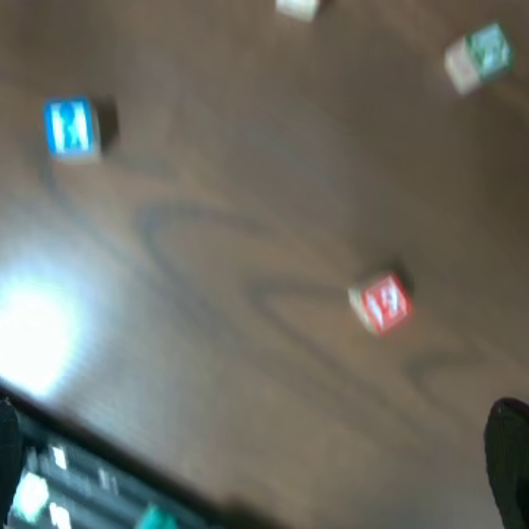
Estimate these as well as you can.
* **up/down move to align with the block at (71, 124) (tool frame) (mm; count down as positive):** -23
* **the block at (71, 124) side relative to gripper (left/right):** left
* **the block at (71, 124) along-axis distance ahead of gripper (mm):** 258
